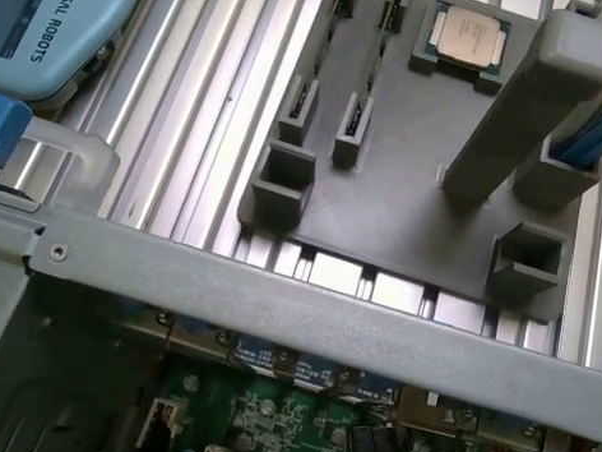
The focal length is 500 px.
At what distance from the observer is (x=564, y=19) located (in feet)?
0.624

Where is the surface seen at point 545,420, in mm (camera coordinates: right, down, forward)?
(59, 47, 115)

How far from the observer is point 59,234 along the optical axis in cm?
12.7

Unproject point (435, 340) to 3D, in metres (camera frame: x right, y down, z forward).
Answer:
(0.033, 0.028, 0.120)

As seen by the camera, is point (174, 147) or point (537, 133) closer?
point (537, 133)

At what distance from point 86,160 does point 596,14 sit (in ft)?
1.027

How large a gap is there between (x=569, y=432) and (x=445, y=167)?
23.1 cm

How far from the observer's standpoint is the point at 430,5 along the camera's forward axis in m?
0.354

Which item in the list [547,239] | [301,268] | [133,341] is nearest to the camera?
[133,341]

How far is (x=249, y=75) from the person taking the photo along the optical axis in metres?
0.352

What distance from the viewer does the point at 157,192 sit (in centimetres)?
32.0

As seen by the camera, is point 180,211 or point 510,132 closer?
point 510,132

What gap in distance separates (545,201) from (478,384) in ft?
0.783

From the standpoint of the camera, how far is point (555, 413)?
11.5 cm

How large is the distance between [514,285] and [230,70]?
0.233 m

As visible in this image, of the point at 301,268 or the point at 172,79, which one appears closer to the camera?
the point at 301,268

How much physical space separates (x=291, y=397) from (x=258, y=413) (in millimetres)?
19

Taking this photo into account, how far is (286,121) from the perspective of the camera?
1.004ft

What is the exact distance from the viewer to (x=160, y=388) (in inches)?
10.22

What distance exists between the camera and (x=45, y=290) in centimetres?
13.5

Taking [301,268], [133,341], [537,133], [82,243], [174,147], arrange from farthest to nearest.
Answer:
[174,147] > [301,268] > [537,133] > [133,341] > [82,243]

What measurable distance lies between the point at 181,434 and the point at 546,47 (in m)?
0.241

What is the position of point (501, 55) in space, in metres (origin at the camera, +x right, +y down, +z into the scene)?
(0.140, -0.118, 0.344)
